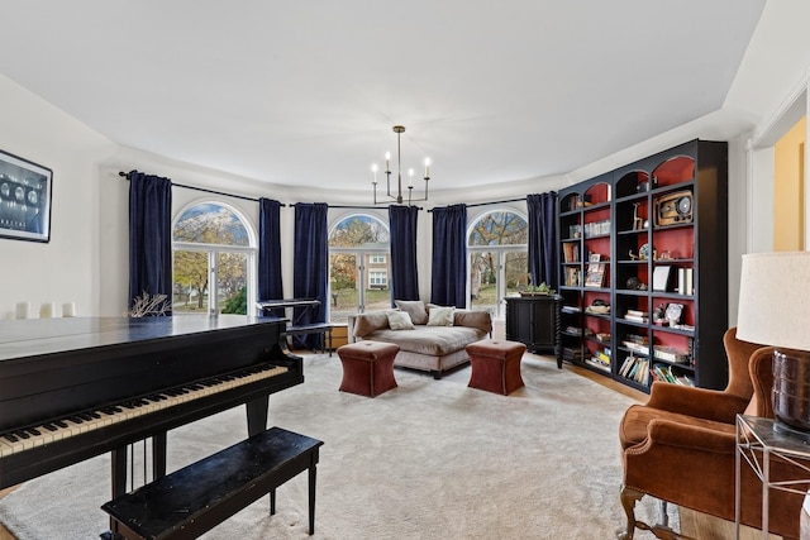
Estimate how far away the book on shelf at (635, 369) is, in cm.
413.9
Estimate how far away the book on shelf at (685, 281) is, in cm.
369.7
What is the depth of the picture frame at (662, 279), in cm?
395.0
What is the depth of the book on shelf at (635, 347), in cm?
418.4
